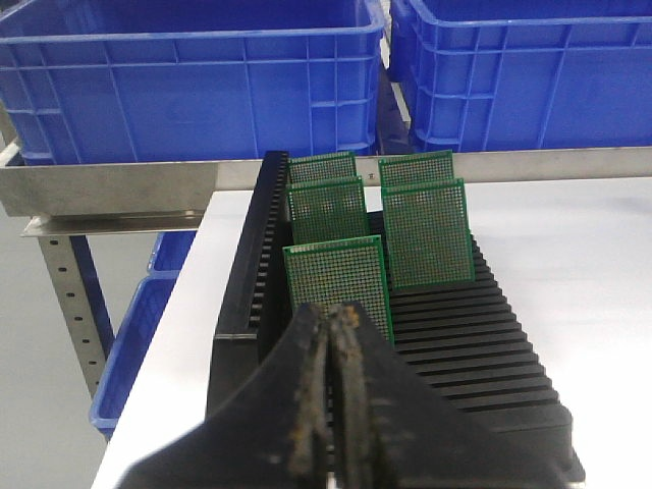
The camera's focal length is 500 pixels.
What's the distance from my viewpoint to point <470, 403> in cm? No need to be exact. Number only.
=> 27
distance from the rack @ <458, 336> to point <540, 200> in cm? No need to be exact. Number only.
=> 29
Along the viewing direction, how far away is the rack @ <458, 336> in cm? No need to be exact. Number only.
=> 31
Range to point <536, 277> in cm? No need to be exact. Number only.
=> 42
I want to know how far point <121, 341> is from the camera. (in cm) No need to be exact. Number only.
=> 88
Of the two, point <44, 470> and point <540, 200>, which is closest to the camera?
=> point <540, 200>
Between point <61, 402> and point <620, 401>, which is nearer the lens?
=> point <620, 401>
